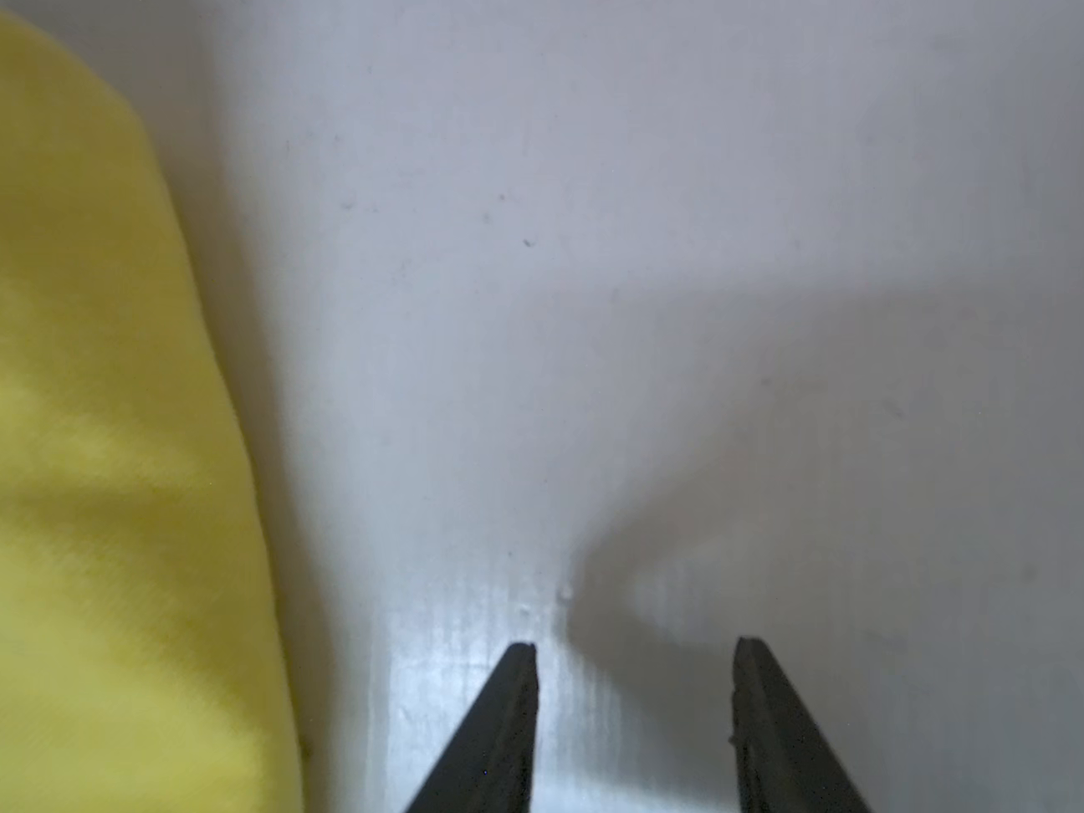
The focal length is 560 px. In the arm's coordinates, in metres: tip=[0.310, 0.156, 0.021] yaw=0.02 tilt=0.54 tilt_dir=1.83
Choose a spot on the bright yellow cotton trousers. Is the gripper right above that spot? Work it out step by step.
Bright yellow cotton trousers: at (53, 703)
Where the gripper would land: (633, 649)
Offset right in the picture ≈ -0.098 m
Offset up in the picture ≈ -0.005 m
Picture right, in the arm's axes = (cos(yaw), sin(yaw)) = (cos(0.02), sin(0.02)) = (1.000, 0.020)
Picture up, in the arm's axes = (-sin(yaw), cos(yaw)) = (-0.020, 1.000)
Move = offset right * picture right + offset up * picture up = -0.098 * (1.000, 0.020) + (-0.005) * (-0.020, 1.000) = (-0.098, -0.007) m
Goal = tip + move = (0.310, 0.156) + (-0.098, -0.007) = (0.212, 0.149) m
Distance to move = sqrt((-0.098)^2 + (-0.007)^2) = 0.098 m
Lined up (within 0.02 m)? 0.098 >= 0.02, so no
